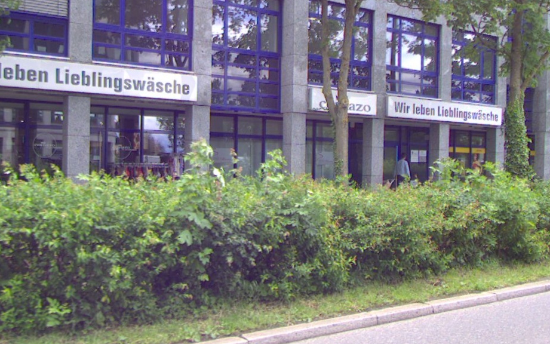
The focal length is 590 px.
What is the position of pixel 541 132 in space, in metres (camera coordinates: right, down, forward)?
(12.08, -1.73, 28.95)

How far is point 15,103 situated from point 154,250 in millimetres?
13189

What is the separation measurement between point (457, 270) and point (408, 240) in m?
1.40

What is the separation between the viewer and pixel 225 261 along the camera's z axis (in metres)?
5.83

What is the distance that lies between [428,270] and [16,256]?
5.23m

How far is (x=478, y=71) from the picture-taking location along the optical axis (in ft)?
87.4

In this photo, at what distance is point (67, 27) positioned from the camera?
47.7ft

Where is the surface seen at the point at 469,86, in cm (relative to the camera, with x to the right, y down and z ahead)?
(788, -341, 2559)

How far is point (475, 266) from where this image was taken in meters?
8.59

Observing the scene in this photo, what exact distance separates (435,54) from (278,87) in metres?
7.69

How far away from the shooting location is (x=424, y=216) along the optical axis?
7657 millimetres

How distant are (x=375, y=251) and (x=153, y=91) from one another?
10.1 m

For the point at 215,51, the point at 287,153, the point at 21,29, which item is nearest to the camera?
the point at 21,29

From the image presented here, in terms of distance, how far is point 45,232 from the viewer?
15.5 ft

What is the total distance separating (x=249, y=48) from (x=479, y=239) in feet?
46.0

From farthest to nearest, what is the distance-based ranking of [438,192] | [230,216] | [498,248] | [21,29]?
[21,29], [498,248], [438,192], [230,216]

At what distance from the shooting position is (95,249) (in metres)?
4.86

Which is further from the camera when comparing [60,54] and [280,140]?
[280,140]

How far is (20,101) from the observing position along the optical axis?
641 inches

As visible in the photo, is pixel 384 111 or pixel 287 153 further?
pixel 384 111

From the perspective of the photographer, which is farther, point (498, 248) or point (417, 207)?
point (498, 248)

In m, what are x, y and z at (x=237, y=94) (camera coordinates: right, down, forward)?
(-1.24, -2.42, 18.88)

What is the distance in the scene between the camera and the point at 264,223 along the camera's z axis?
616 centimetres
